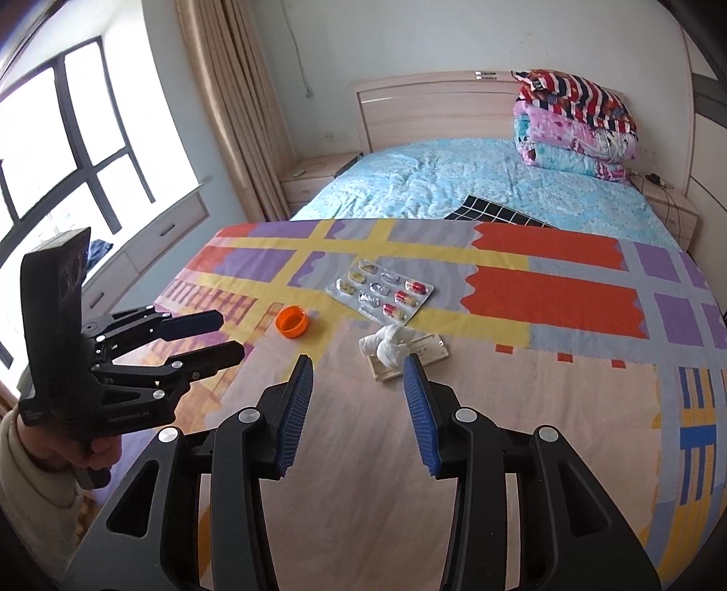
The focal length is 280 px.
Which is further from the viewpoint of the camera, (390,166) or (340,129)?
(340,129)

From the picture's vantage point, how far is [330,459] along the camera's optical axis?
0.16m

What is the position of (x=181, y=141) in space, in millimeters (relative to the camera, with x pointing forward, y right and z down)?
(1161, -1040, -890)

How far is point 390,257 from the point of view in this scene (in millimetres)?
297

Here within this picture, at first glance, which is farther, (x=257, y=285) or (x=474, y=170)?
(x=474, y=170)

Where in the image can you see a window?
(59, 150)

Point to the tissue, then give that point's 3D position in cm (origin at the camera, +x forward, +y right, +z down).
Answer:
(390,342), at (19.0, 1.9, 3.1)

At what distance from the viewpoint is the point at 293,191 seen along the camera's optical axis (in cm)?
177.6

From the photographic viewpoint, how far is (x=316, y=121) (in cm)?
176.5

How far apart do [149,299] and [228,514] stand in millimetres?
1594

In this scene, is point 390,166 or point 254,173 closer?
point 390,166

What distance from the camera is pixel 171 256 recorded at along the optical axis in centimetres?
127.9

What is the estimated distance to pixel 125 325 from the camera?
0.518 ft

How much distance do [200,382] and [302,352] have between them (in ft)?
0.38

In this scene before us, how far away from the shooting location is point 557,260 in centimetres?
23.2

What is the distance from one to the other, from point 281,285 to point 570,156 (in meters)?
1.39

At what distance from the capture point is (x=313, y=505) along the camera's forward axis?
0.14 meters

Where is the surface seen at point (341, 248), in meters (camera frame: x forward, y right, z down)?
(0.330, -0.025, -0.057)

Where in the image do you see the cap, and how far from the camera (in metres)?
(292, 321), 0.259 metres

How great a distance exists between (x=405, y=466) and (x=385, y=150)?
1.88m
